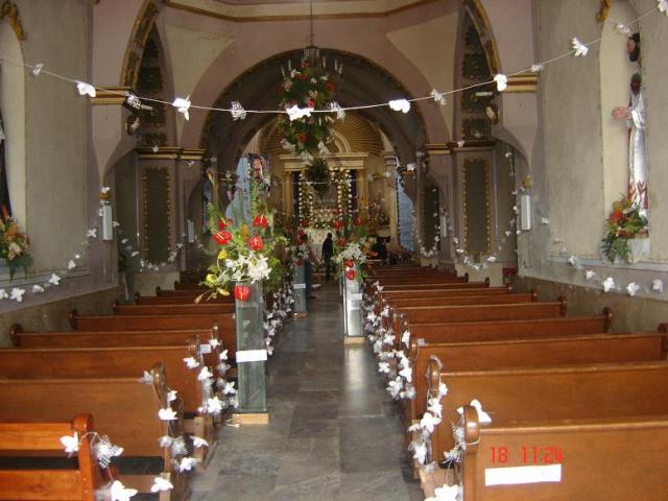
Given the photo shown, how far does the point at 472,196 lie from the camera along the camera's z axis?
33.6ft

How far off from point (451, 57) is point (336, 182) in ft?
38.2

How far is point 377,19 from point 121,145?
616 centimetres

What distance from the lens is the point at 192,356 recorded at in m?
3.81

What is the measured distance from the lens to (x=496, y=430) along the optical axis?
81.4 inches

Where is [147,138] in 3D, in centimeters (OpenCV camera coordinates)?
(-313, -189, 1037)

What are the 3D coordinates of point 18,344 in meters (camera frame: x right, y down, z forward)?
(-2.27, 0.68, 4.43)

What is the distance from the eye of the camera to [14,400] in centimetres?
315

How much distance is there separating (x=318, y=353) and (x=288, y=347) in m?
0.61

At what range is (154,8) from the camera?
727 cm

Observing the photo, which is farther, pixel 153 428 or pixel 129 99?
pixel 129 99

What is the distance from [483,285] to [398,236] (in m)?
13.6

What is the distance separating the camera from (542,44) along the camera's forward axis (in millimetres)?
6379

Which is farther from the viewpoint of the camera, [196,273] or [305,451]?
[196,273]

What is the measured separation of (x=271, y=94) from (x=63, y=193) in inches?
340

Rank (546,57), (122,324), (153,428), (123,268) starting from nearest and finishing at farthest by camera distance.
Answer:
1. (153,428)
2. (122,324)
3. (546,57)
4. (123,268)

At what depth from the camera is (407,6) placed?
10547mm

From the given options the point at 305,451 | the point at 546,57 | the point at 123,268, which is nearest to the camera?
the point at 305,451

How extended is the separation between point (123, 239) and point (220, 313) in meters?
4.67

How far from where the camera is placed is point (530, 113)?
6.52m

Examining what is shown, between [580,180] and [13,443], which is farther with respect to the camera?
[580,180]

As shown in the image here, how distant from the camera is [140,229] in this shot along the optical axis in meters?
10.1

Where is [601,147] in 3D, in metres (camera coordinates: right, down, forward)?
(2.19, -0.84, 5.04)
